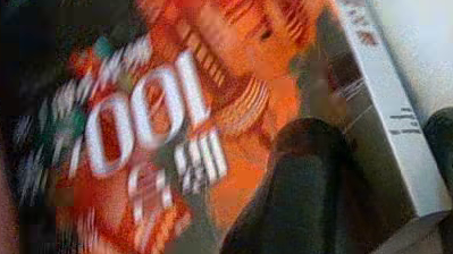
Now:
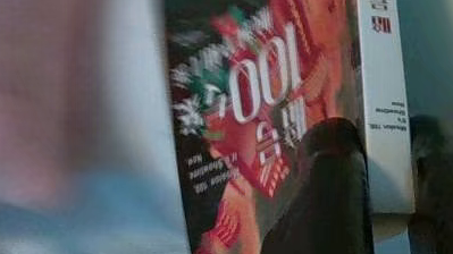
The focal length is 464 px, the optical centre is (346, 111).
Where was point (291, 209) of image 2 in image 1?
on the gripper
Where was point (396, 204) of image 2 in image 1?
moved
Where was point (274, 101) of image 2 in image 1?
moved
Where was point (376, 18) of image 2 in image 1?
moved
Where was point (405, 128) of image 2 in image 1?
on the gripper
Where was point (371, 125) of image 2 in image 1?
moved
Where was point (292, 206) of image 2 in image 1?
on the gripper
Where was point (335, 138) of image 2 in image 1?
on the gripper
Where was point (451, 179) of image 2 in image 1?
on the gripper
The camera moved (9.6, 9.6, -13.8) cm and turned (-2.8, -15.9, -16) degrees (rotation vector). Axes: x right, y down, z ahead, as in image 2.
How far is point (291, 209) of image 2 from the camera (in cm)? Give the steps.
In image 1: it moves with the camera, so can't triangulate
Depth by eye ~ 6.8 cm
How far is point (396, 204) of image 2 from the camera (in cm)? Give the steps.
In image 1: it moved, so can't triangulate
Depth by eye ~ 7.8 cm
